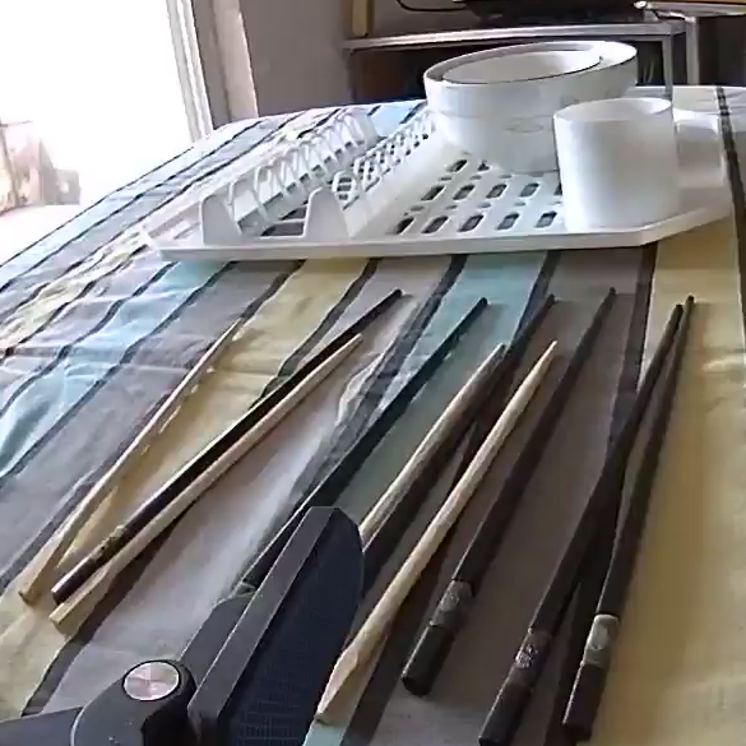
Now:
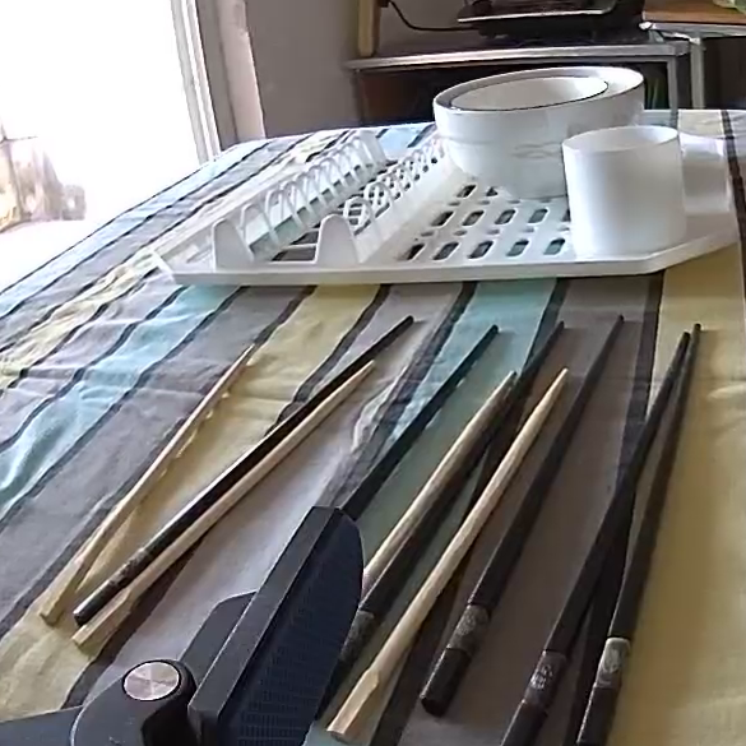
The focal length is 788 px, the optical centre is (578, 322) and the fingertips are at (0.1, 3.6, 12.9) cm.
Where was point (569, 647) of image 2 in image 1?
[555, 625]
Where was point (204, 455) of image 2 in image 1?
[187, 430]
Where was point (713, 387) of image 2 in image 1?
[706, 359]
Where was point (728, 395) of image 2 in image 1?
[722, 368]
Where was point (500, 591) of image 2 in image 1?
[485, 566]
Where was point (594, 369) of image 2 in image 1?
[584, 341]
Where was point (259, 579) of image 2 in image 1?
[248, 564]
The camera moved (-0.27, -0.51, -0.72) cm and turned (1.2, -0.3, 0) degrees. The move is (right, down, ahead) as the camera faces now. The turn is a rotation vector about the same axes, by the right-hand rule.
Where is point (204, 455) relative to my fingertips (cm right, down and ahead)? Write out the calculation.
In image 1: (187, 430)
Lens distortion: too large to triangulate
Depth by eye ~ 30.8 cm
Right of the camera ~ -16.1 cm
Down from the camera ~ 5.8 cm
Offset = (right, down, depth) - fingertips = (-16.1, 5.8, 30.8) - (0.1, 3.6, 12.9) = (-16.2, 2.2, 17.9) cm
Between the fingers? no
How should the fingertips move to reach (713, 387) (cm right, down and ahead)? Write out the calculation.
In image 1: (706, 359)
Lens distortion: small
Corrected for the turn = (706, 359) rotated by (-1.2, 0.3, 0) degrees = (710, 376)
Shift in y = 376 - 387 = -11 px
Pixels from centre = 376 - 322 = 54 px
Depth = (focal length * move down - pixels from centre * move ahead) / shift = (788 * (-0.51) - 54 * (-0.72)) / (-11) = (-401.88 - (-38.88)) / (-11) = -363 / (-11) = 33.0 cm
Right of the camera = (x - centre x) * depth / focal length = (713 - 578) * 33.0 / 788 = 5.7 cm
Down from the camera = (y - centre y) * depth / focal length = (387 - 322) * 33.0 / 788 = 2.7 cm
Offset = (right, down, depth) - fingertips = (5.7, 2.7, 33.0) - (0.1, 3.6, 12.9) = (5.6, -0.9, 20.1) cm
Between the fingers? no
